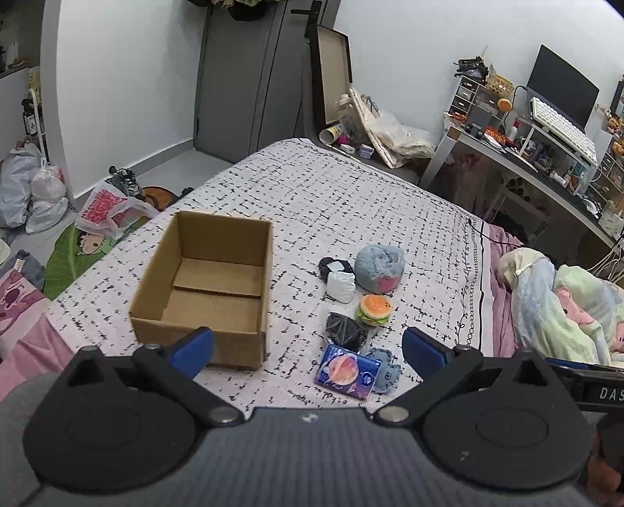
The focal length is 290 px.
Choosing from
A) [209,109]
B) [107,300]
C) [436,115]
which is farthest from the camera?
[209,109]

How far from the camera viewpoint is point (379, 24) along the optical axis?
3.051 ft

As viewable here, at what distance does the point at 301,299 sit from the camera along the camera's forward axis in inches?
17.84

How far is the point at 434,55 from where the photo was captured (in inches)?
36.04

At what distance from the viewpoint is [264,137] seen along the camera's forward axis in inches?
59.41

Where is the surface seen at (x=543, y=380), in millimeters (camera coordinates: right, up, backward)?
(73, -37, -62)

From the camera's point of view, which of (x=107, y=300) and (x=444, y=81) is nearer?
(x=107, y=300)

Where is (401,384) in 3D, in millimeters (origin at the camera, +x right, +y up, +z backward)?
(129, -175, -365)

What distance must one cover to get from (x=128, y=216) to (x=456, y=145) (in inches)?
54.99

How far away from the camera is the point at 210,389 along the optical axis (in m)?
0.31

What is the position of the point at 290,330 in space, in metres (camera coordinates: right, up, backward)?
(-0.027, -0.100, -0.405)

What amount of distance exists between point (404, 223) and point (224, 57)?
141.2 centimetres

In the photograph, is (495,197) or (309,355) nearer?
(309,355)

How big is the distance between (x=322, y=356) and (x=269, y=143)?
1420mm

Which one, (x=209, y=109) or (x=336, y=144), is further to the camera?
(x=209, y=109)

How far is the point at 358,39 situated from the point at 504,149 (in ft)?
2.62

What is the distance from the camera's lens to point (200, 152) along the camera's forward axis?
5.607 ft

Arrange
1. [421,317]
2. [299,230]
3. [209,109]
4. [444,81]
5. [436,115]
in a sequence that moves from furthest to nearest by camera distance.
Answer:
1. [209,109]
2. [436,115]
3. [444,81]
4. [299,230]
5. [421,317]

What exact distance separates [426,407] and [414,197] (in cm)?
78.9

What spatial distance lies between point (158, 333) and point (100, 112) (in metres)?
1.30

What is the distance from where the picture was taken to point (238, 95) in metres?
1.41

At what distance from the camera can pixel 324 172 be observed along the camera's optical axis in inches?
30.46

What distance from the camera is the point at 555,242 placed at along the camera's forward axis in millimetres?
953
